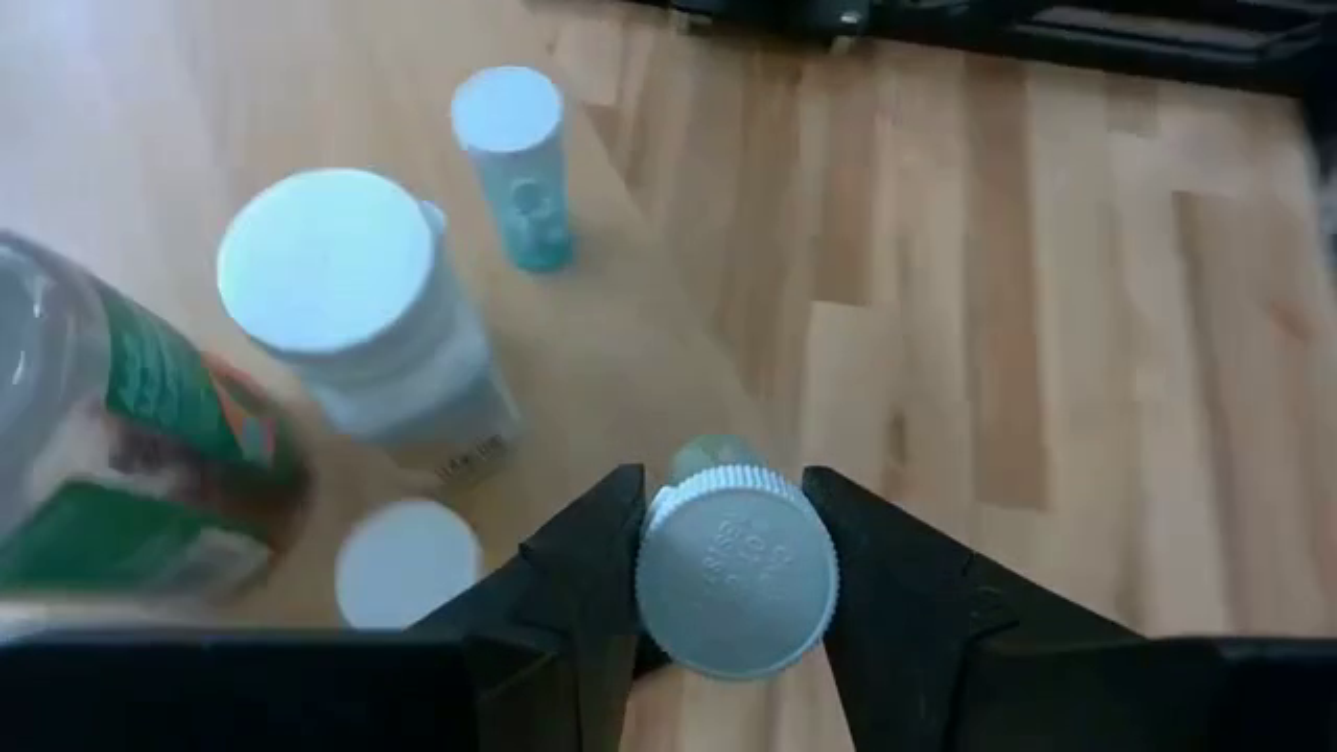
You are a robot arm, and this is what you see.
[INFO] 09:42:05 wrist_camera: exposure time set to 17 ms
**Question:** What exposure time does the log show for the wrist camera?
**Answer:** 17 ms

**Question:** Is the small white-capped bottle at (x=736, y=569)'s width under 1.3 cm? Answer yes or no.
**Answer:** No

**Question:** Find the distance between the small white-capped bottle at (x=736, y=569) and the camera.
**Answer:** 8.4 cm or so.

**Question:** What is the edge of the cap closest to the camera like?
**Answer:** It has fine ridges running all the way around it.

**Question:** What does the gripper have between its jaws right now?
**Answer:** It is holding a small container by its round white cap.

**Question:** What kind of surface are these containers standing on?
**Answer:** A light wooden surface

